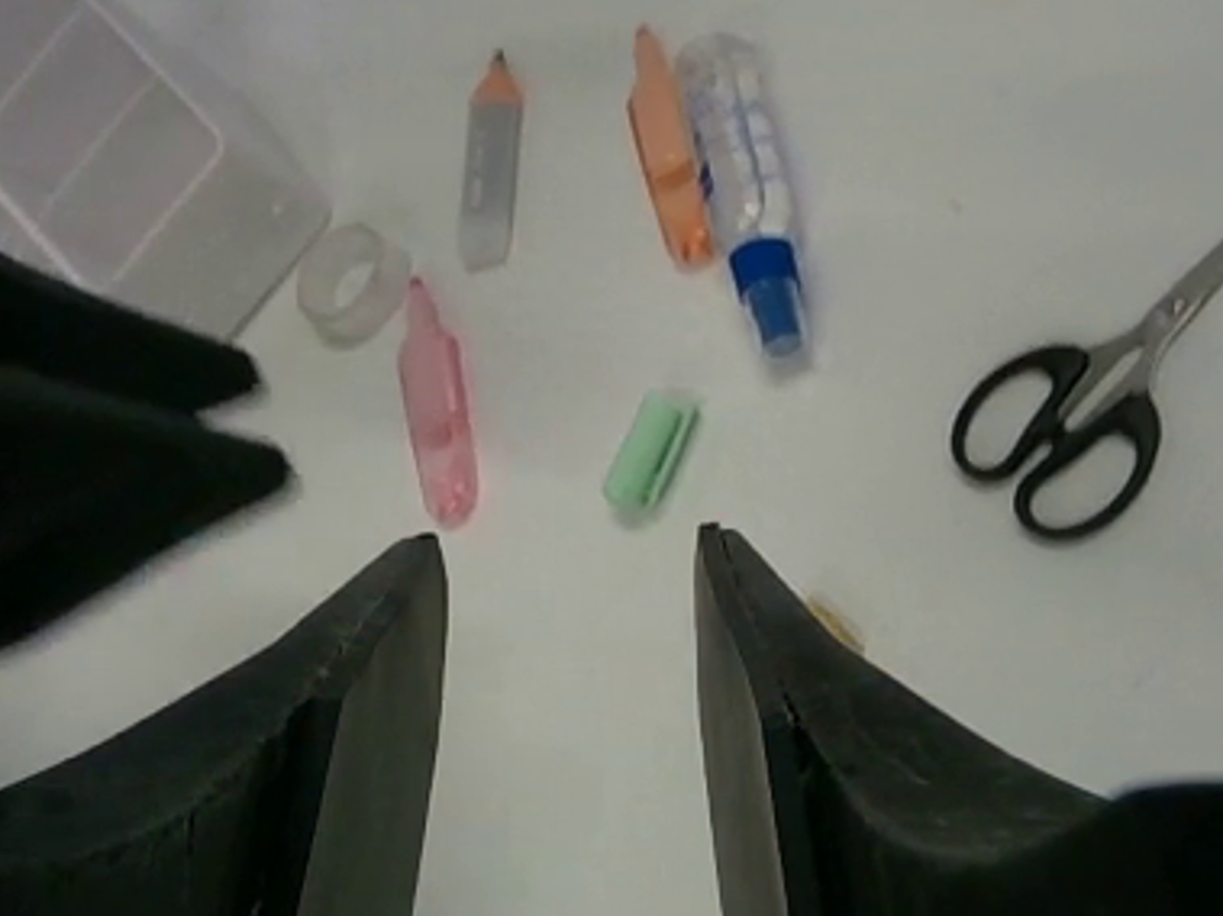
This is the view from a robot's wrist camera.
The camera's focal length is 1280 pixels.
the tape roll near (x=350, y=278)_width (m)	0.05
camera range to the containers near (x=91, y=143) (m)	0.62
